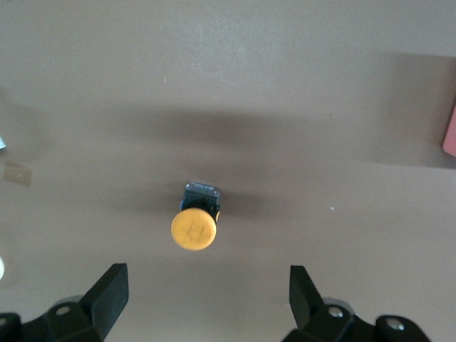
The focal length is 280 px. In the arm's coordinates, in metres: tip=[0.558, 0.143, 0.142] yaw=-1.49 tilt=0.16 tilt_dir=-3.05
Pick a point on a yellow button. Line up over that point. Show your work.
Yellow button: at (194, 228)
Where the gripper would land: (217, 199)
Error right in the picture ≈ -0.019 m
Error up in the picture ≈ -0.008 m
Picture right, in the arm's axes = (cos(yaw), sin(yaw)) = (cos(-1.49), sin(-1.49)) = (0.081, -0.997)
Picture up, in the arm's axes = (-sin(yaw), cos(yaw)) = (0.997, 0.081)
Move = error right × picture right + error up × picture up = -0.019 × (0.081, -0.997) + (-0.008) × (0.997, 0.081) = (-0.010, 0.018) m
Target = tip + move = (0.558, 0.143) + (-0.010, 0.018) = (0.548, 0.161) m
Distance to move = √((-0.010)² + 0.018²) = 0.021 m
Lined up to begin with (within 0.02 m)? 0.021 ≥ 0.02, so no
